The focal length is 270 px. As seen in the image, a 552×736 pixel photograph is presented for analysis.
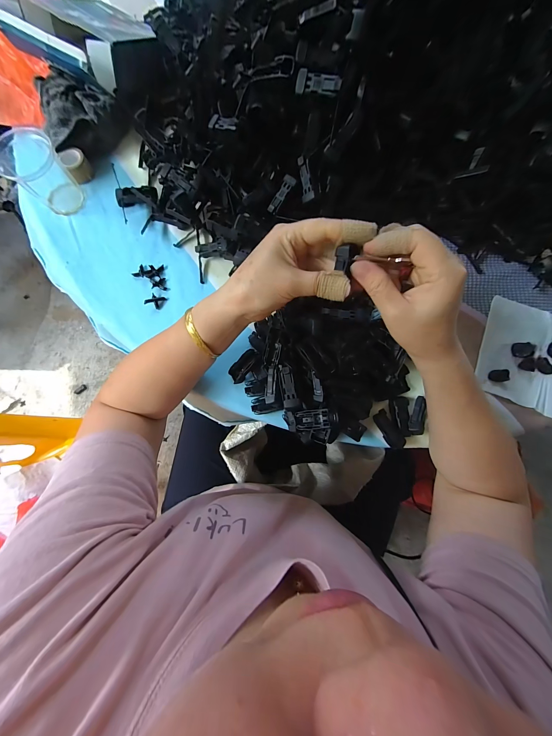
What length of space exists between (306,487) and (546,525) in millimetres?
1186

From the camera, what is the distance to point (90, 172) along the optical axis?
0.399 m

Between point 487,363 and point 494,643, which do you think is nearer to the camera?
point 494,643

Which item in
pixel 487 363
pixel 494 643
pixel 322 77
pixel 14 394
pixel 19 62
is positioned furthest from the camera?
pixel 14 394

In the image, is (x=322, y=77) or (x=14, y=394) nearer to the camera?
(x=322, y=77)

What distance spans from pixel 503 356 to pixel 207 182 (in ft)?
1.500

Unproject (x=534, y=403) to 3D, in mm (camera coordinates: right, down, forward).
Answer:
(325, 45, 341)

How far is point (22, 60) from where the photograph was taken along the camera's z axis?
0.422m

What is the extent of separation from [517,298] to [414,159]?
0.770ft

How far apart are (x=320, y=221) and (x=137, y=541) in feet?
0.918

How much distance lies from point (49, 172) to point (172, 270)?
23.9 centimetres

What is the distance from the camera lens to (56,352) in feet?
3.980

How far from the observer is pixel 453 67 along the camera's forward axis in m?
0.267

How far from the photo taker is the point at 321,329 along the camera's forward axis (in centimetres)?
29.3

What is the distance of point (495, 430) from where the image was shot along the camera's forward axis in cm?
26.4

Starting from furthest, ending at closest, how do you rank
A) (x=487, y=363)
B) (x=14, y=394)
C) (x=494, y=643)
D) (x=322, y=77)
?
(x=14, y=394), (x=487, y=363), (x=322, y=77), (x=494, y=643)

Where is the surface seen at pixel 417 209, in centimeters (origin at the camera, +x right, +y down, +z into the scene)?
(19.0, -21.3, 36.4)

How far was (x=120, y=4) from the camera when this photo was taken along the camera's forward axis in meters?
0.506

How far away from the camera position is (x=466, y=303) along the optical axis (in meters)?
0.379

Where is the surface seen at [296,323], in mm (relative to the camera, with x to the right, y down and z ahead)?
(24, -51, 315)

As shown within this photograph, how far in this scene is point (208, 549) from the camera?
8.74 inches

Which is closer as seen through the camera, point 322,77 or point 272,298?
point 272,298

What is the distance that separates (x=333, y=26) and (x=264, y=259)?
0.249 metres
